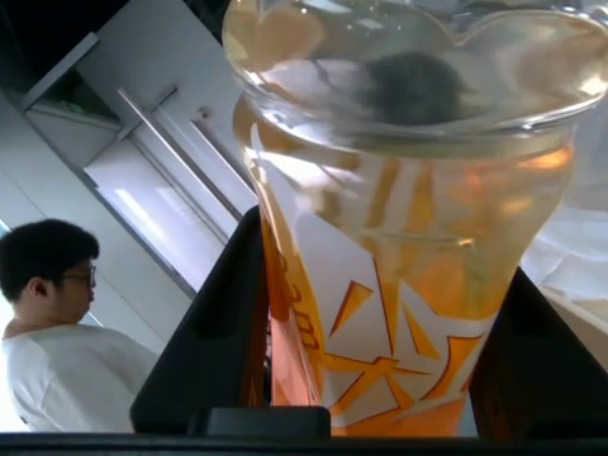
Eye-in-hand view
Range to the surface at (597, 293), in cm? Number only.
34.8
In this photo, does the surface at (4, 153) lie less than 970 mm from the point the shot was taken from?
No.
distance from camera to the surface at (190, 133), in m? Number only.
3.134
